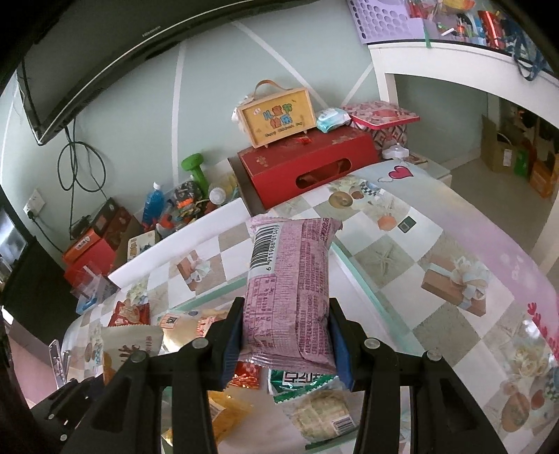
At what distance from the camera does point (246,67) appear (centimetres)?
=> About 47.2 cm
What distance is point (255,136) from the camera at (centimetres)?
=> About 54.2 cm
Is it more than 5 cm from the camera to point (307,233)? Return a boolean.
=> True
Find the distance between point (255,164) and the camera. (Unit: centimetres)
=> About 51.0 cm
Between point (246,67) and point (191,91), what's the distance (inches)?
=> About 7.0 in
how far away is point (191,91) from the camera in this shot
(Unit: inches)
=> About 18.6 in
